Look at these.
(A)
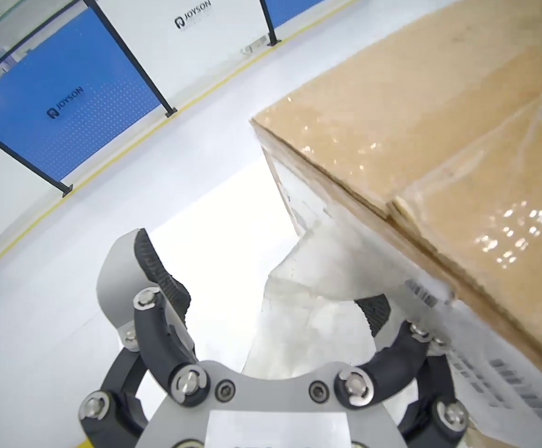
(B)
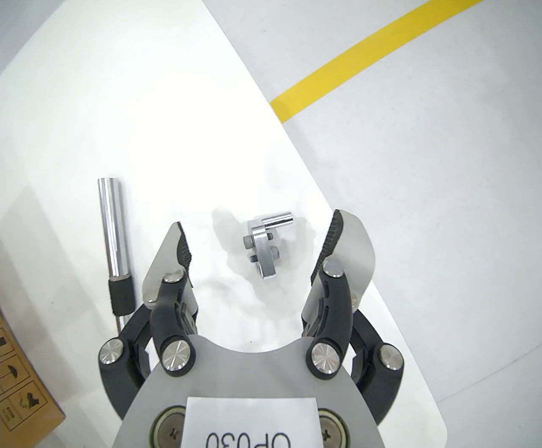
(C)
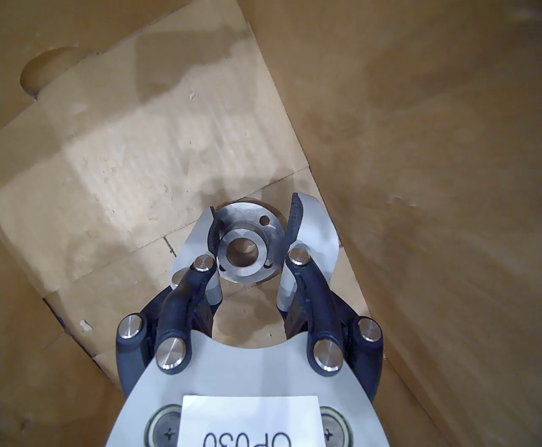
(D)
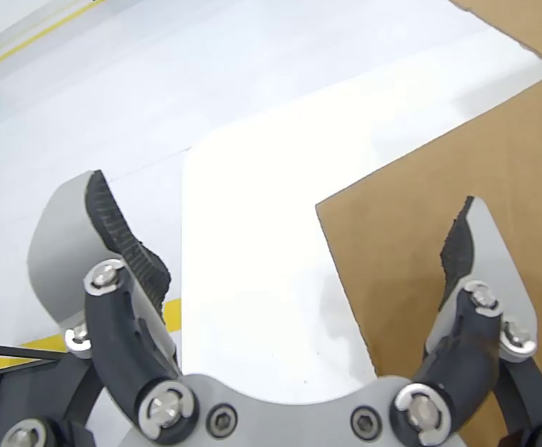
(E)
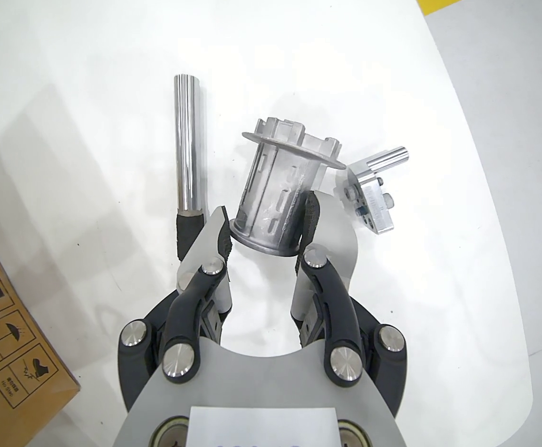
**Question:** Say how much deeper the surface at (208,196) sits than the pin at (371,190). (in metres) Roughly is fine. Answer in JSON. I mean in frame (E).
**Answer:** {"result_m": 0.04}

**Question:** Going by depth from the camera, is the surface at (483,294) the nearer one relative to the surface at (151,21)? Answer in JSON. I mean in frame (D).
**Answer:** {"result": true}

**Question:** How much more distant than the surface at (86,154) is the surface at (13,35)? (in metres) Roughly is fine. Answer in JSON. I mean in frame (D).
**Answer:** {"result_m": 0.98}

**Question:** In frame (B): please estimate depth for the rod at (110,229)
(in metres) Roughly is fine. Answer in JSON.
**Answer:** {"result_m": 0.17}

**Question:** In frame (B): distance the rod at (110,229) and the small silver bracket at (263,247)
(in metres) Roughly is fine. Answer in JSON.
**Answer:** {"result_m": 0.13}

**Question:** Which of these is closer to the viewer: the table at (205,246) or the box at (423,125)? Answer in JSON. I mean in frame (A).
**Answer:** {"result": "box"}

